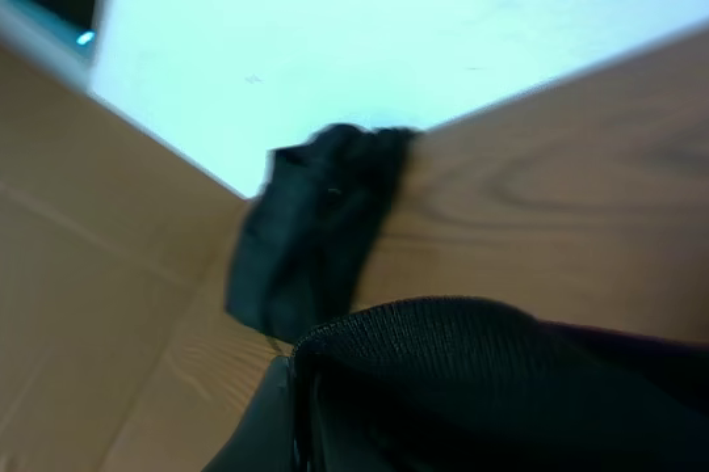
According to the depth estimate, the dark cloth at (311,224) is forty centimetres from the camera.
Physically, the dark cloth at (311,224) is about twenty-five centimetres in length.
